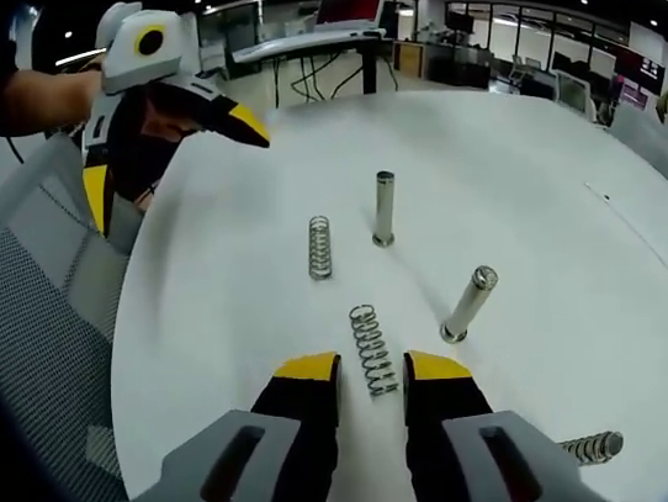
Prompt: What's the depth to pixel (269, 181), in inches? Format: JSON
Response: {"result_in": 10.9}

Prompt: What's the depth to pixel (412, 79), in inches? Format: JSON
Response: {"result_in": 156.1}

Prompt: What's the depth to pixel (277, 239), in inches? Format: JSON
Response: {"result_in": 8.3}

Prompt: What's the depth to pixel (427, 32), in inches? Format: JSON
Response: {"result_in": 144.2}

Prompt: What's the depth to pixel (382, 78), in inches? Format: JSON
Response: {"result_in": 150.1}

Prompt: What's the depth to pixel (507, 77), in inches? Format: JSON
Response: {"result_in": 144.0}

